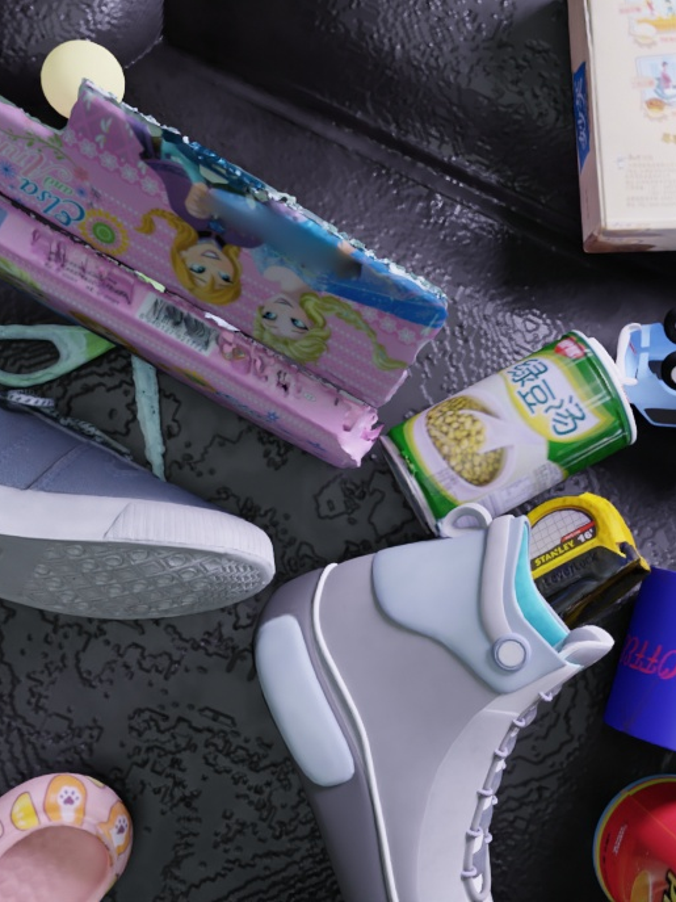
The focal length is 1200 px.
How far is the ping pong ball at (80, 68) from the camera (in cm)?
61.4
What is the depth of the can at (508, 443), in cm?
62.3
